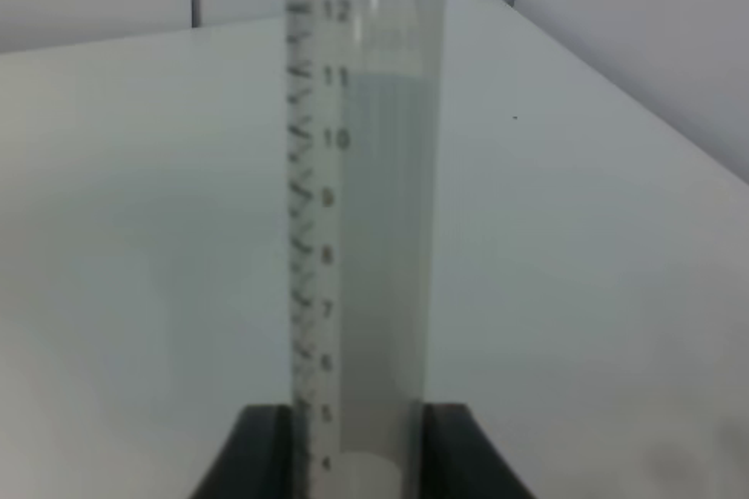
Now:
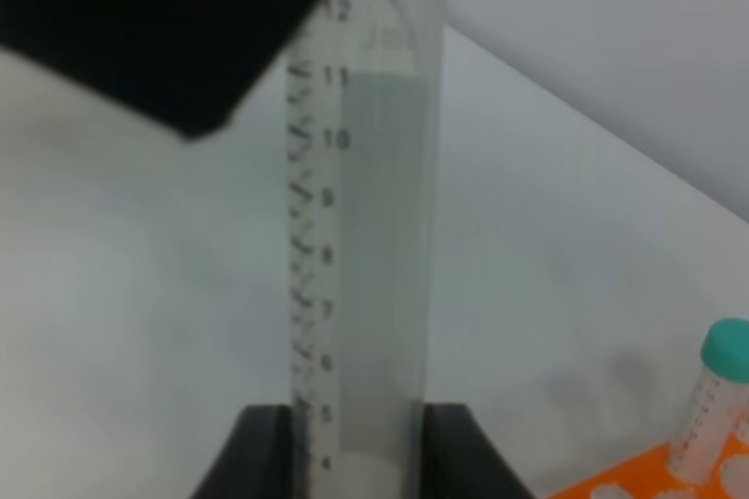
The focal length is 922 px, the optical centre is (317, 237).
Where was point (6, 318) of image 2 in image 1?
[74, 346]
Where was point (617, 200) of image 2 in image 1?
[725, 241]
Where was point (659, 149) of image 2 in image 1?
out of view
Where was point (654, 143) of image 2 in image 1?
out of view
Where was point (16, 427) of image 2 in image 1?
[81, 473]
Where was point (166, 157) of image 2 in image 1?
[242, 168]
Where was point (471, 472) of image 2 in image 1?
on the gripper
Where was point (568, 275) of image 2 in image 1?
[672, 328]
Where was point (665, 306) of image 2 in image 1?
out of view
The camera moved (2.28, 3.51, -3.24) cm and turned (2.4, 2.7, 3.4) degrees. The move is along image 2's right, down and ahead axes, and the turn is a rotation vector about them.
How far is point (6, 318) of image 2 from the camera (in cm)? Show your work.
Same point in image 1: (74, 346)
Lens distortion: small
Corrected for the turn = (74, 346) rotated by (-2.4, -2.7, -3.4) degrees = (33, 403)
Parallax in y = 403 − 318 = 85 px
Pixels from centre = 403 − 237 = 166 px
Depth = (focal length × move down − pixels from centre × move ahead) ÷ parallax = (922 × 3.51 − 166 × (-3.24)) ÷ 85 = (3236.22 − (-537.84)) ÷ 85 = 3774.06 ÷ 85 = 44.4 cm
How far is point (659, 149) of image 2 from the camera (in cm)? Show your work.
Same point in image 1: out of view, so can't triangulate
Depth ≈ 62.5 cm
